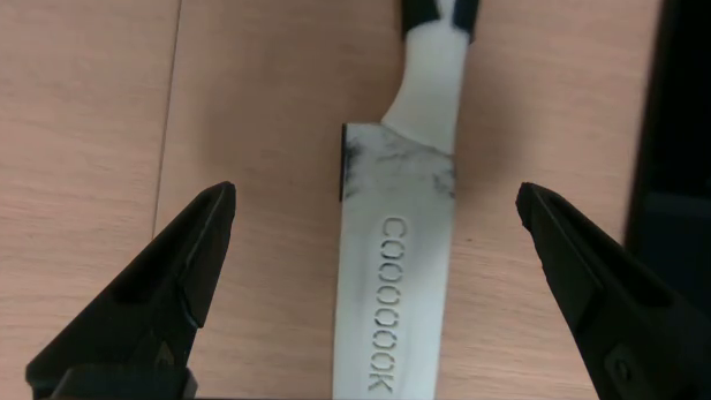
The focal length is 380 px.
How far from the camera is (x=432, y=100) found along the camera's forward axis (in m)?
0.144

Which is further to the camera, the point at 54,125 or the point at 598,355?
the point at 54,125

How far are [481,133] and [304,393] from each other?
13.5 centimetres

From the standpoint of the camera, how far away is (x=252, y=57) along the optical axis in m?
0.157

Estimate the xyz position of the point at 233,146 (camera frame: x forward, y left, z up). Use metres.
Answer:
(0.157, 0.051, 0.022)

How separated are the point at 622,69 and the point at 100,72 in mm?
225

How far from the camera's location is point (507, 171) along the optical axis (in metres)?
0.162

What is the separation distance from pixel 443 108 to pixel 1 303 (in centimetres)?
19.8

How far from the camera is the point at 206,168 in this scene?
0.156 meters

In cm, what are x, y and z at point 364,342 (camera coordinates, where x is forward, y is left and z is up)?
(14.6, -0.4, -5.6)

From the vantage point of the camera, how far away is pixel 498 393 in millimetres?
163

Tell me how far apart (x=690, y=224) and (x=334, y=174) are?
159mm

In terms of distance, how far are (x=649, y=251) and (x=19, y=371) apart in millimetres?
275

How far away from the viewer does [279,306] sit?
15.7 cm

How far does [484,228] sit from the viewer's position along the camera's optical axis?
0.162m

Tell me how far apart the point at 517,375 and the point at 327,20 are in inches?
6.87

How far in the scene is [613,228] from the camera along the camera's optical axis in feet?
0.541

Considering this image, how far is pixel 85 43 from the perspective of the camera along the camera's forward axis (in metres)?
0.155

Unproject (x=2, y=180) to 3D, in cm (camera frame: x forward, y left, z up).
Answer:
(15.2, 14.7, 0.8)

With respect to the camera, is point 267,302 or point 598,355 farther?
point 267,302
